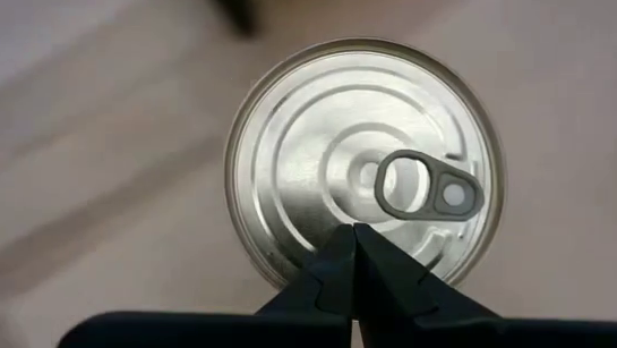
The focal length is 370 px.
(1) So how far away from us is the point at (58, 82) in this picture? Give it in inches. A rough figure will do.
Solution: 6 in.
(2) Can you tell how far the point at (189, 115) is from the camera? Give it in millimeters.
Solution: 146 mm.
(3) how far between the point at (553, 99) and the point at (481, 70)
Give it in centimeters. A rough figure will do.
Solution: 3 cm.
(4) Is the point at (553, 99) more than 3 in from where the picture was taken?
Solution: Yes.
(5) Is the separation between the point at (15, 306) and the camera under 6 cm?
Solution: No.
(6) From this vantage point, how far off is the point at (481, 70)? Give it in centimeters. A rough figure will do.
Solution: 15 cm.
